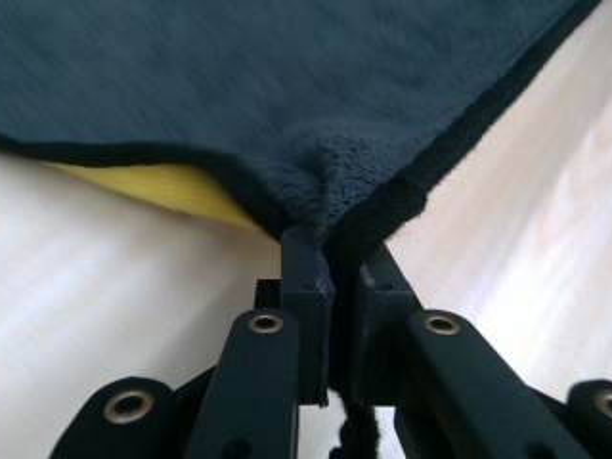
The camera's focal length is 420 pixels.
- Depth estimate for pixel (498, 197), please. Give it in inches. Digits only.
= 7.7
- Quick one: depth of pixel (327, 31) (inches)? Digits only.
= 8.9
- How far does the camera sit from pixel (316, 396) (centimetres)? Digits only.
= 8.1
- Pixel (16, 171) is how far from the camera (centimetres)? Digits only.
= 16.3
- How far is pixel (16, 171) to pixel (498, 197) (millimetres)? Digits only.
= 210
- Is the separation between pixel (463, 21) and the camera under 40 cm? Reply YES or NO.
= YES
